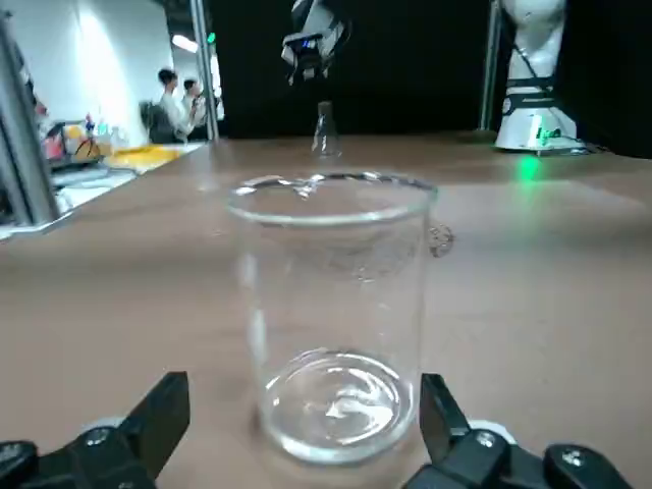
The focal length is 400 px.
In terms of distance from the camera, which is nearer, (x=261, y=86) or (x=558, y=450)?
(x=558, y=450)

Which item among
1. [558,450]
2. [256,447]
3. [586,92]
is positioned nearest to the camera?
[558,450]

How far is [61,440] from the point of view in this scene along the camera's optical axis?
0.655 ft

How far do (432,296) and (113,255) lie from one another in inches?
13.92

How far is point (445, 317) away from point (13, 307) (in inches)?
14.31

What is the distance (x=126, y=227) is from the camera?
54.8 cm

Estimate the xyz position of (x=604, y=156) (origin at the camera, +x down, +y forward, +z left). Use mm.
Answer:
(-228, 951, -673)

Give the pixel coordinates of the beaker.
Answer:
(336,408)

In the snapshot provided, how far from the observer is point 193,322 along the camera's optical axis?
0.304 metres

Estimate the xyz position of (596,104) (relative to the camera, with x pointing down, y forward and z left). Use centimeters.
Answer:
(-38.1, 102.1, -70.1)

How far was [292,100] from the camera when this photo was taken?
1653mm

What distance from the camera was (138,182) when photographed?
852 mm

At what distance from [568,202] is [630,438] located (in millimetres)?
479

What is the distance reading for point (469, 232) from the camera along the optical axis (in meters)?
0.472

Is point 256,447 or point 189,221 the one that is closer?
point 256,447

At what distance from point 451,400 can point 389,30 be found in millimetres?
1743

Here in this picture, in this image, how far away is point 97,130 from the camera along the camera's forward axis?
4.388 feet

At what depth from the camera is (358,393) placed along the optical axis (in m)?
0.213
